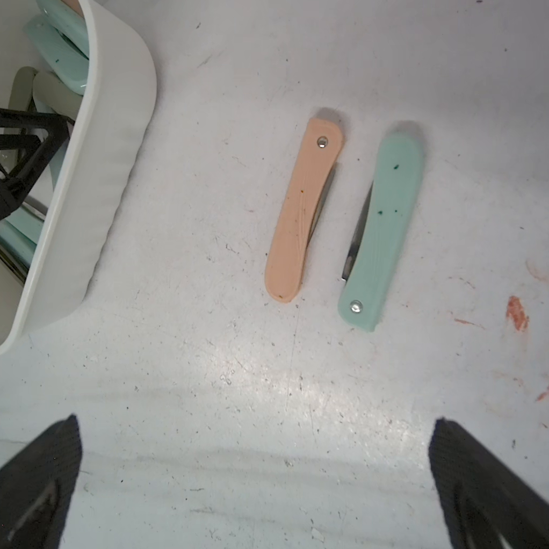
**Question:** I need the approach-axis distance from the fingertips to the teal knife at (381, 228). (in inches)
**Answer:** 4.1 in

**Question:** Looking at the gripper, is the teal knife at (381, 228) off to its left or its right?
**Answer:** Right

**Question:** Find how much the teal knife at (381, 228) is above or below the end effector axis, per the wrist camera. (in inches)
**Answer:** Up 0.3 in

